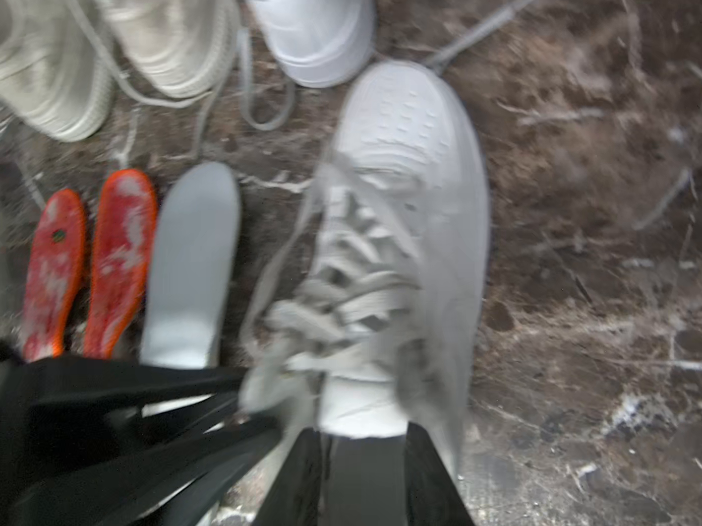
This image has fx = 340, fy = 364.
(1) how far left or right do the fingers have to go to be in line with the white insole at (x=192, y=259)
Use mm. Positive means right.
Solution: -134
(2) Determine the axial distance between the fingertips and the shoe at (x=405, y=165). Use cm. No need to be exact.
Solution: 12
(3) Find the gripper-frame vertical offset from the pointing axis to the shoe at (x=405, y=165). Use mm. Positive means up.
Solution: 43
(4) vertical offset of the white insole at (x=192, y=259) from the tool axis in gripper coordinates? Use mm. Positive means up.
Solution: -40
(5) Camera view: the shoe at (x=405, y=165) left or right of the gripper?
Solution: right
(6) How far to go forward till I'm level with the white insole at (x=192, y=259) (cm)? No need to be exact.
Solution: 18
